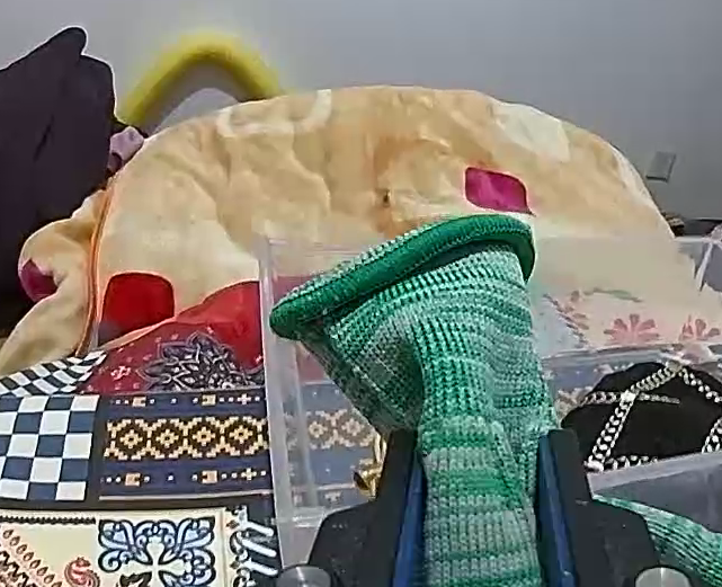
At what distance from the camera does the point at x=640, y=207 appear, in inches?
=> about 34.7 in
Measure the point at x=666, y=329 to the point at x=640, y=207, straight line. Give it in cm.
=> about 55.0 cm
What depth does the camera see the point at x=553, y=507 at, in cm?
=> about 9.3 cm
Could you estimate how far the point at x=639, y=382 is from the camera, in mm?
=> about 315 mm
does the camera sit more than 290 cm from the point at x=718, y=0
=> no
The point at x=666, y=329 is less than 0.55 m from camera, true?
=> yes
